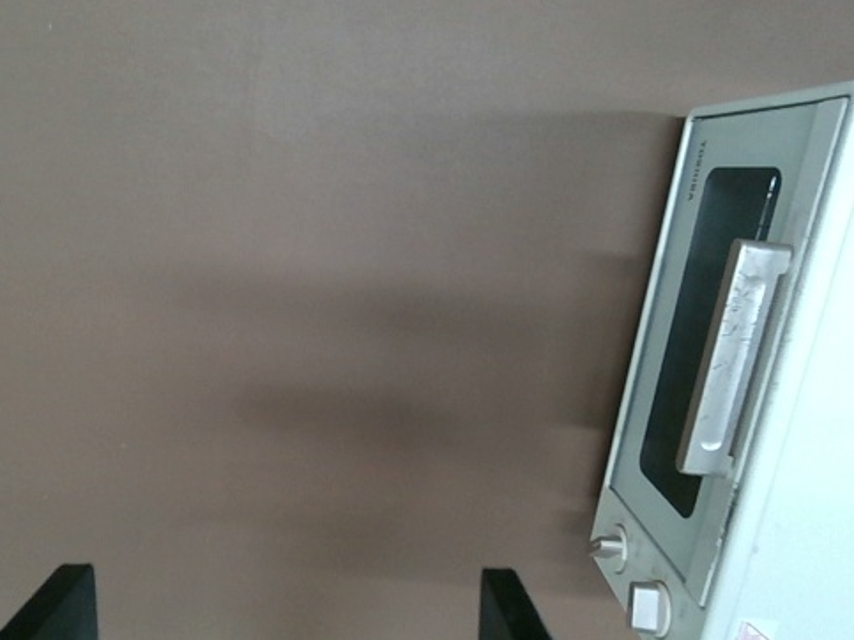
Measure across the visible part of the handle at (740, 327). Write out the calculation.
Real span ≈ 13.4 cm
Endpoints: (700, 473), (764, 242)
Apparent span = √((764 - 700)² + (473 - 242)²) = 240 px
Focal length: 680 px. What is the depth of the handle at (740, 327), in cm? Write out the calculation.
Distance = focal length × real span / apparent span = 680 × 13.4 / 240 = 38.0 cm
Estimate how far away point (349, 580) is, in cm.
62.4
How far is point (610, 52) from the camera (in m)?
0.510
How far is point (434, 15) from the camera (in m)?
0.506
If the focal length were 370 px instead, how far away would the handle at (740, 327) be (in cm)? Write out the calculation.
Distance = focal length × real span / apparent span = 370 × 13.4 / 240 = 20.7 cm
